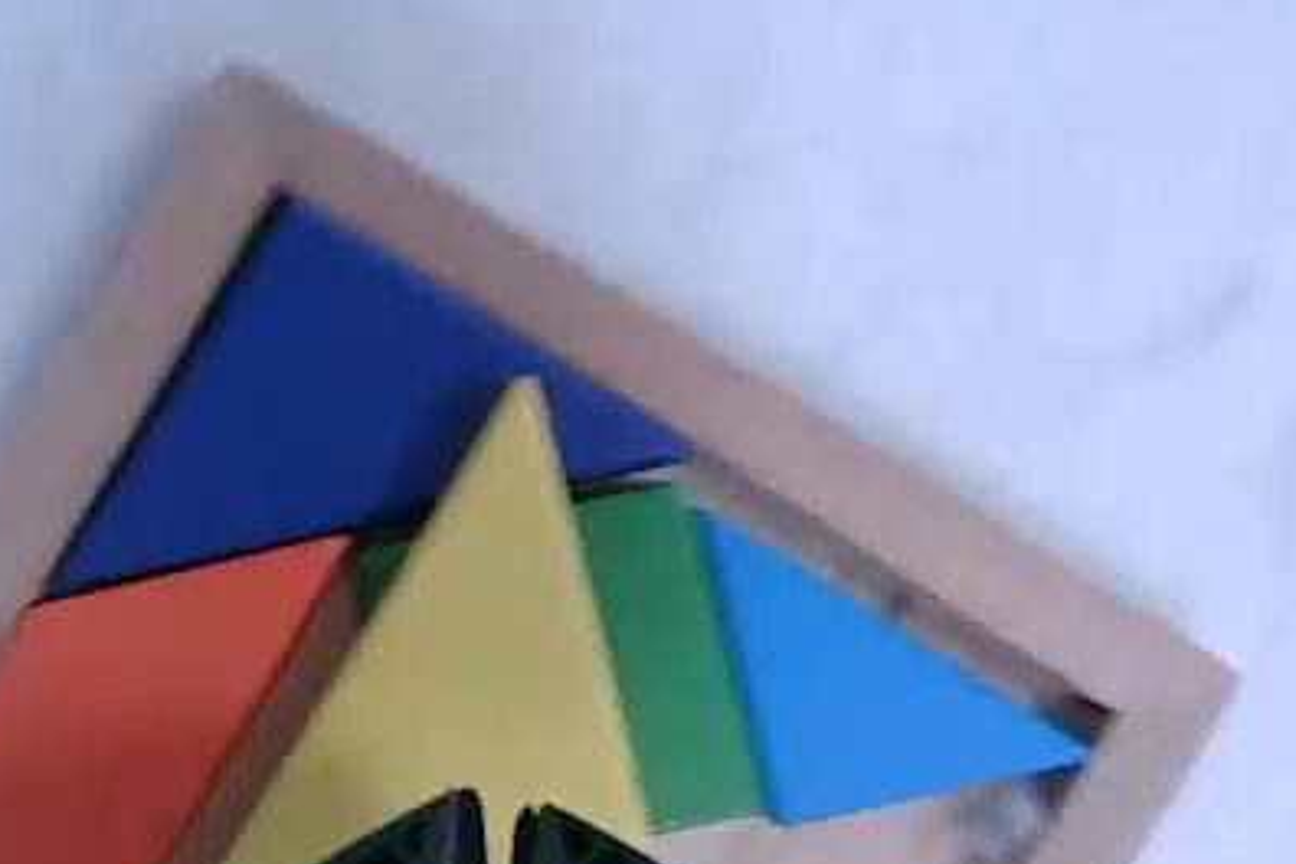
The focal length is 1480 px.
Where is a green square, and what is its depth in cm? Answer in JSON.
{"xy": [639, 535], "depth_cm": 16.6}
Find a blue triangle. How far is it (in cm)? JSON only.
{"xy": [862, 718], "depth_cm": 16.7}
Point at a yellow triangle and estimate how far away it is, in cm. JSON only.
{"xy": [479, 675], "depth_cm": 16.4}
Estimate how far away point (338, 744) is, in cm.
16.3
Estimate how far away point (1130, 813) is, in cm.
17.2
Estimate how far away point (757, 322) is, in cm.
17.5
